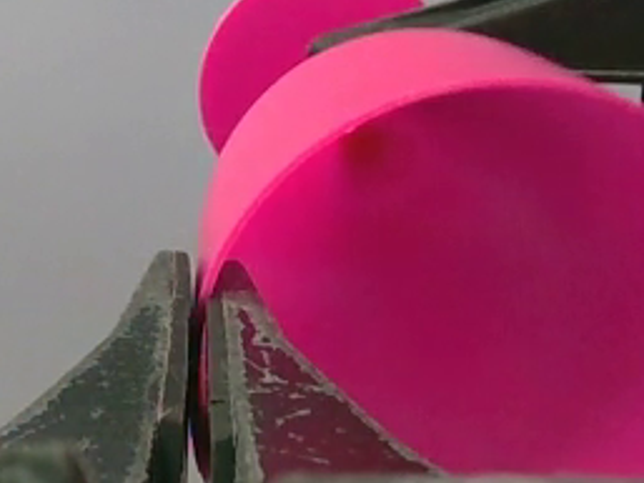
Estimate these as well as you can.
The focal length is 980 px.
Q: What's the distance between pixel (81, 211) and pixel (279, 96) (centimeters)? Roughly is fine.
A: About 53 cm apart.
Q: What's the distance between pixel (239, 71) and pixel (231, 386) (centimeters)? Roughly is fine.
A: About 19 cm apart.
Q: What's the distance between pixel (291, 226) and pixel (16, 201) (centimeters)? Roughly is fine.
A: About 51 cm apart.
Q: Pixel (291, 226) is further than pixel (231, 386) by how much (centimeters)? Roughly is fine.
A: I'd say 8 cm.
